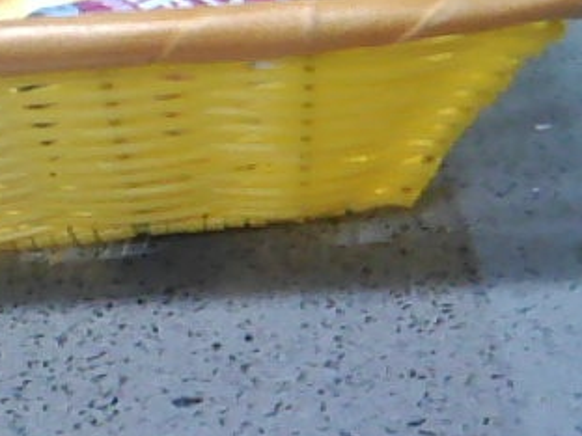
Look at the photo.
> Quick one: depth of the yellow basket at <142, 122>? Roughly is fine.
0.19 meters.
> The spot at <207, 224> is how far from the camera? Roughly is fine.
0.23 meters.
> Which lies at the greater depth: the spot at <517, 109> or the spot at <131, 189>?
The spot at <517, 109>.
> From the yellow basket at <142, 122>, how far is the spot at <517, 109>? Roughly is fine.
0.14 meters.
> Find the depth of the spot at <383, 340>. Roughly is fine.
0.20 meters.
> I'm trying to figure out if the spot at <547, 161> or the spot at <424, 30> is closer to the camera. Which?
The spot at <424, 30>.
> How much distance separates the camera from the spot at <4, 86>? Roughly is fine.
0.17 meters.
> What's the spatial distance between the spot at <383, 340> and the spot at <207, 224>? Roughly is fine.
0.06 meters.
